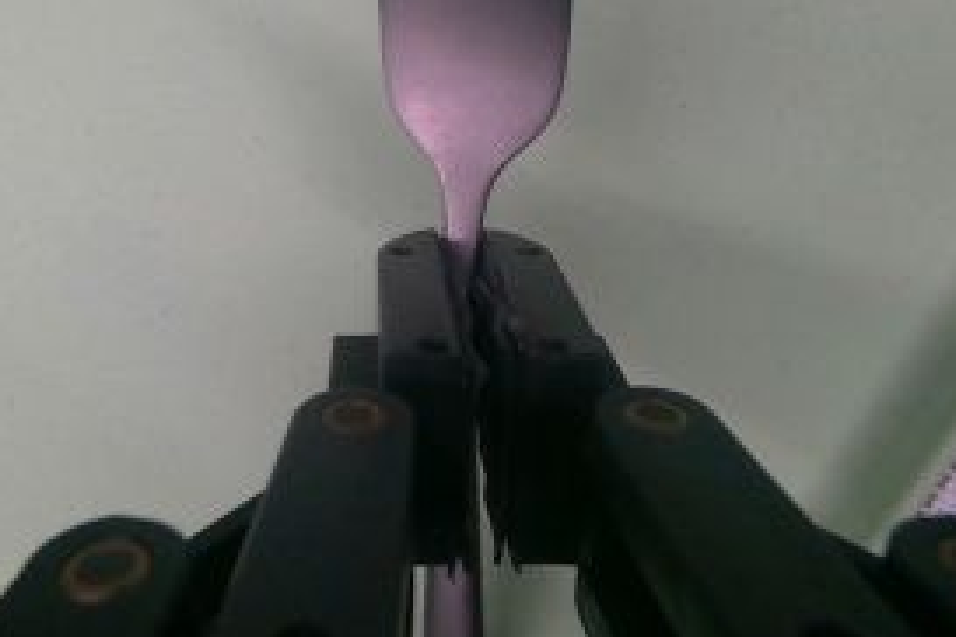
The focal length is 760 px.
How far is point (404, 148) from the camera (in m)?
0.143
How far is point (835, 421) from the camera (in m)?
0.127
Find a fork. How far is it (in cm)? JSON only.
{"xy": [478, 19], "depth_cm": 9.6}
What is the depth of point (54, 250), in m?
0.162
